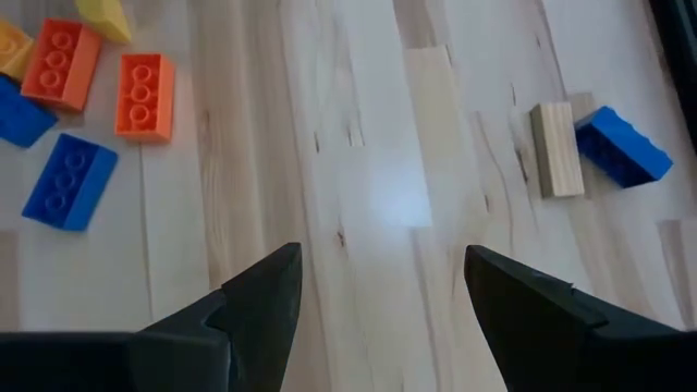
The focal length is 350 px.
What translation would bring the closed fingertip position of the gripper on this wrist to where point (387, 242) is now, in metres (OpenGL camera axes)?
(0.016, -0.015, -0.162)

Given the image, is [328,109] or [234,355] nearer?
[234,355]

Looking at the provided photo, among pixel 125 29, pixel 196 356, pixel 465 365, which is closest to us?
pixel 196 356

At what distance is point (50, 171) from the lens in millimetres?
251

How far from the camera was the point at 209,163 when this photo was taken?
0.276m

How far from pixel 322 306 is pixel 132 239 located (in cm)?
15.3

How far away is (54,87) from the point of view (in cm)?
25.9

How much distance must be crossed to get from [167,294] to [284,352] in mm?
212

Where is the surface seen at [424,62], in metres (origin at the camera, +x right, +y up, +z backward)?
(0.060, 0.114, -0.295)

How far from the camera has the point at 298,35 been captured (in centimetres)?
29.5

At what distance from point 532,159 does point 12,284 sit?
1.338 feet

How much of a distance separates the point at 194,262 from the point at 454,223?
7.90 inches

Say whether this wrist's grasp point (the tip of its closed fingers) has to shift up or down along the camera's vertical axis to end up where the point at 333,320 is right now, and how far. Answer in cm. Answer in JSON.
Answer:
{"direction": "down", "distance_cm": 7.2}

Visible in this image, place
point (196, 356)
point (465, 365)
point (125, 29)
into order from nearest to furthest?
point (196, 356), point (465, 365), point (125, 29)

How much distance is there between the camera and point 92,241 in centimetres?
26.4

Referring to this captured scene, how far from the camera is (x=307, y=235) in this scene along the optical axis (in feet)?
0.885

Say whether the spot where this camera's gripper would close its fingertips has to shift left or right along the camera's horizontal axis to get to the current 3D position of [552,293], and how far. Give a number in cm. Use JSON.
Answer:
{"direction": "right", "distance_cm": 3.0}

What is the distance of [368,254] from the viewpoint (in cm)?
26.9

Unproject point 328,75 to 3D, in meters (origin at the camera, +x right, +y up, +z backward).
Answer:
(-0.020, 0.101, -0.291)

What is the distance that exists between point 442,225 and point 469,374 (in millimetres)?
110

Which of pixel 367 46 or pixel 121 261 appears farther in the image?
pixel 367 46

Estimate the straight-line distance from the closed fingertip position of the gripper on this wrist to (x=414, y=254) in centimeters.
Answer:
16.7

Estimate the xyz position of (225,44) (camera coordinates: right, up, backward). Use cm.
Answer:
(-10.6, 12.9, -29.2)

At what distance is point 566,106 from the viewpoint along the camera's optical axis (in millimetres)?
276

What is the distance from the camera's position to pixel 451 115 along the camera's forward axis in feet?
0.946

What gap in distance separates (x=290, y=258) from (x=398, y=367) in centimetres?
20.2
